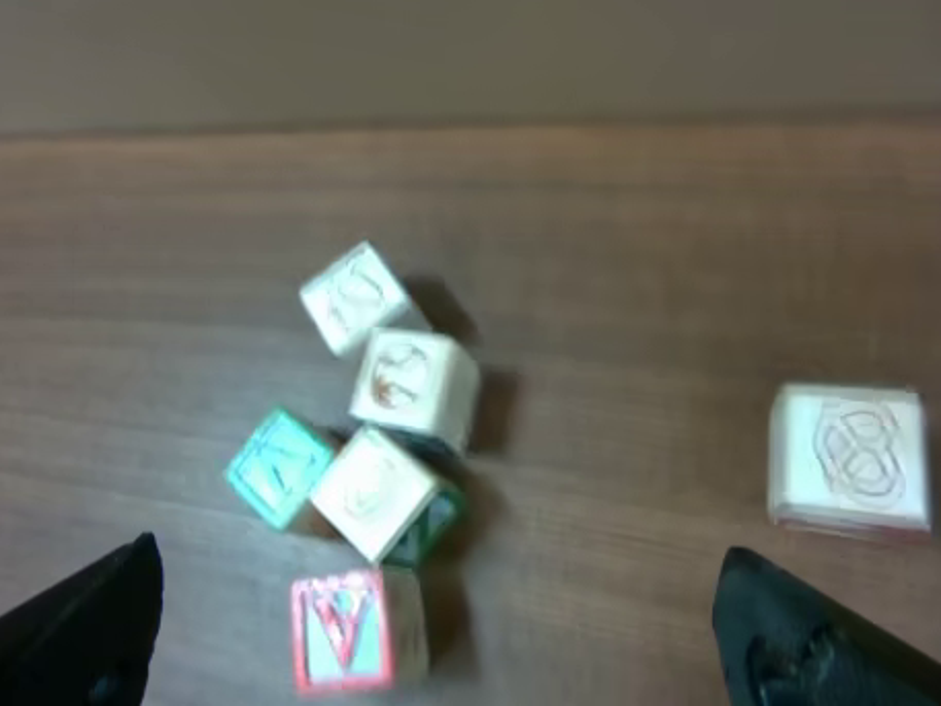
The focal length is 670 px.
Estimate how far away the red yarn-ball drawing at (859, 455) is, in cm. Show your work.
True span ≈ 2.5 cm
Edge pixels: (859, 402), (859, 503)
Apparent span = 503 - 402 = 101 px
Distance = focal length · true span / apparent span = 670 · 2.5 / 101 = 16.6 cm
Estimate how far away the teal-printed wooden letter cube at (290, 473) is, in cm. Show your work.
True span ≈ 3.0 cm
Edge pixels: (260, 514), (320, 435)
Apparent span = √((320 - 260)² + (514 - 435)²) = 99 px
Distance = focal length · true span / apparent span = 670 · 3.0 / 99 = 20.3 cm
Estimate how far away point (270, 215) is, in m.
0.290
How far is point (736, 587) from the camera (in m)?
0.088
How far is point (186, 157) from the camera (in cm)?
32.2
